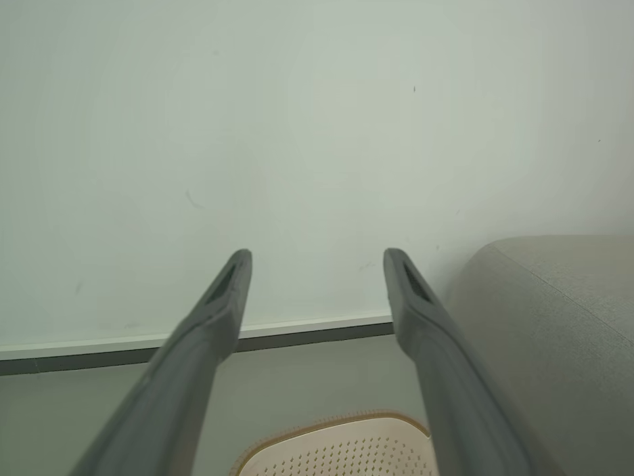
**Judging by depth only, is the seat seen at [611, 345] nearer to the viewer than the spot at pixel [326, 311]?**
yes

**Depth estimate for the basket seen at [340, 446], please. Use a full sentence.**
By my estimate, the basket seen at [340, 446] is 46.8 cm from the camera.

**Has the spot at pixel [284, 22] got more than 21 cm of space between it and the camera?**
yes

